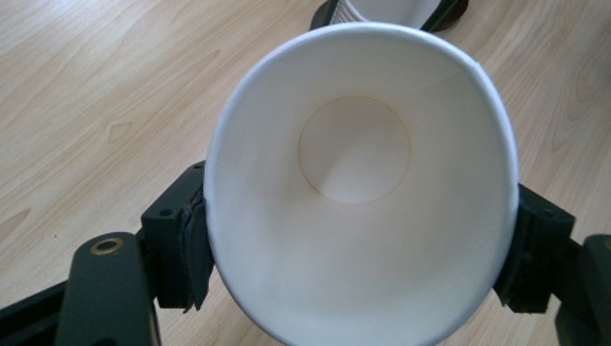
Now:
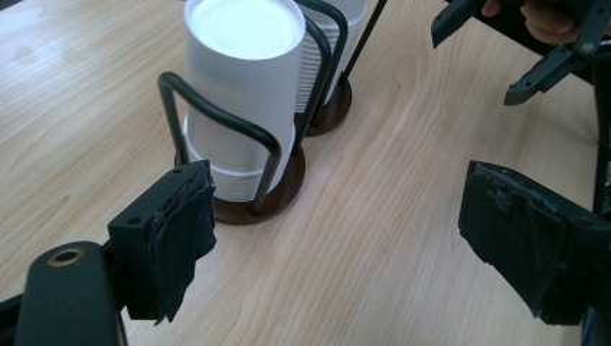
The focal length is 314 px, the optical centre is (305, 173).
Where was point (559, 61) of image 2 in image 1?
moved
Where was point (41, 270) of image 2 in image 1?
on the gripper
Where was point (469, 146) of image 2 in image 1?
[578, 63]
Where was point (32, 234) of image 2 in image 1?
[195, 76]
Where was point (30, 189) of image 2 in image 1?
[190, 41]
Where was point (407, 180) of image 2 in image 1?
[514, 85]
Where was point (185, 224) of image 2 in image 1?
on the gripper
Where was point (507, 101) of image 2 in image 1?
moved
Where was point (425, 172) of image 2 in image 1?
[532, 80]
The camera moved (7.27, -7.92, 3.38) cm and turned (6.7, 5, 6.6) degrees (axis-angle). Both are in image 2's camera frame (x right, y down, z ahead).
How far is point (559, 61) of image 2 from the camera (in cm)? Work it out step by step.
In image 1: it moved, so can't triangulate
Estimated depth ≈ 19.8 cm
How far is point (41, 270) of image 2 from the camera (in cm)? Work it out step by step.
In image 1: it moves with the camera, so can't triangulate
Estimated depth ≈ 5.8 cm
